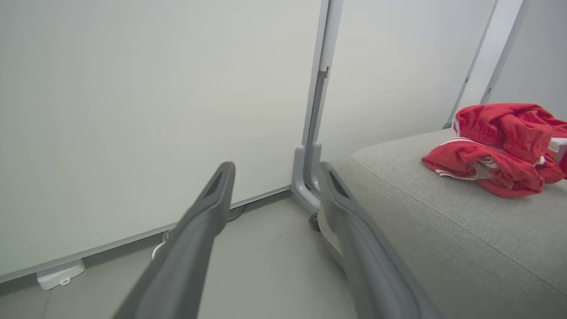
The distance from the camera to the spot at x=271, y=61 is 56.1 cm.
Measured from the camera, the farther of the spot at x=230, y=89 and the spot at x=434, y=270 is the spot at x=230, y=89.
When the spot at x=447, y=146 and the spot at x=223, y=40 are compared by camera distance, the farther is the spot at x=223, y=40.
